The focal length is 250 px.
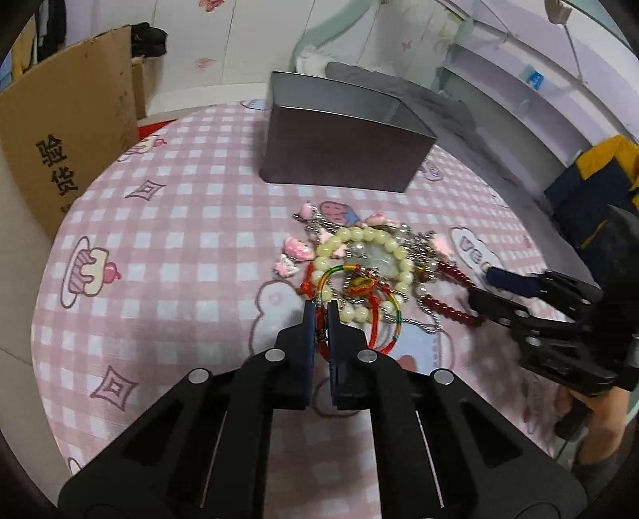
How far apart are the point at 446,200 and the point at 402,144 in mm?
106

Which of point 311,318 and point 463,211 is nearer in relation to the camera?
point 311,318

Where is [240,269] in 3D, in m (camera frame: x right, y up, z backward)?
(-0.048, -0.013, -0.141)

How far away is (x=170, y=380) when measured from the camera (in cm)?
9.3

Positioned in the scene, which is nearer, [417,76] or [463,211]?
[463,211]

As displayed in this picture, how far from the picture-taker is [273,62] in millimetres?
1042

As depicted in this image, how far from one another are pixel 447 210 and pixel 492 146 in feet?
5.264

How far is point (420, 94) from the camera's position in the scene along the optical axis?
44.23 inches

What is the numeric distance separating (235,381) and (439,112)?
1505 mm

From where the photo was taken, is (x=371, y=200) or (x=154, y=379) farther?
(x=371, y=200)

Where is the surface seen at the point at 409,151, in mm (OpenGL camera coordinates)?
(75, 80, -189)

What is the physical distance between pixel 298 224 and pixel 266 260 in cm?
3.8

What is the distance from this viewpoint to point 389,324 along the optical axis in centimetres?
14.5

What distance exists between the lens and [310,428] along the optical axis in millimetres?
98

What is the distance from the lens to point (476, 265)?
0.658 feet

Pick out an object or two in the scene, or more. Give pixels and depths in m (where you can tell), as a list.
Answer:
- open dark grey box [340,160]: 0.186 m
- pink checked cloth [180,248]: 0.137 m
- cream bead bracelet [324,252]
- cardboard box [68,132]
- dark red bead bracelet [443,308]

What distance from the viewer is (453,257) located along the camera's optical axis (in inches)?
7.76

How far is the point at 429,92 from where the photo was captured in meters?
1.166
